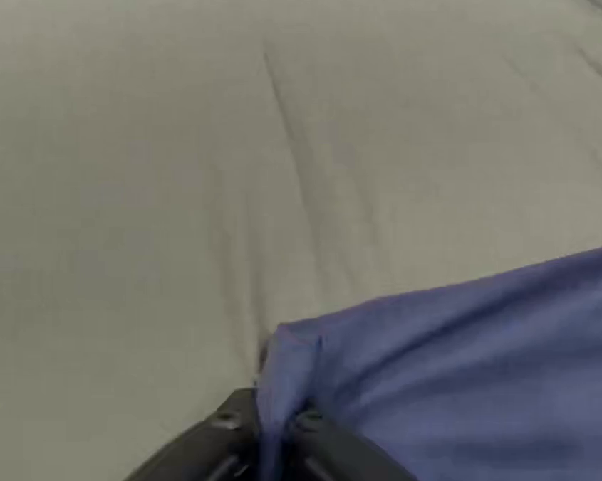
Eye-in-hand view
Query: Tell me the distance from the viewpoint to the spot at column 301, row 236. Answer in a sentence.
Result: The depth at the spot at column 301, row 236 is 15.4 centimetres.
Query: Ranking the spot at column 262, row 87 and the spot at column 66, row 173 by distance from the camera, which comes out farther? Answer in a sentence.
Result: Out of the spot at column 262, row 87 and the spot at column 66, row 173, the one further from the camera is the spot at column 262, row 87.
Query: Depth of the spot at column 598, row 118 from the viewer? Answer in a sentence.
Result: The distance between the lens and the spot at column 598, row 118 is 25.6 centimetres.
Query: As seen in the photo, which lies farther from the camera: the spot at column 236, row 236 or the spot at column 447, row 97? Answer in a sentence.
Result: Of the spot at column 236, row 236 and the spot at column 447, row 97, the one sitting further away is the spot at column 447, row 97.
Query: Is the gap between the camera and the spot at column 92, row 438 smaller than 7.1 centimetres?
Result: Nope
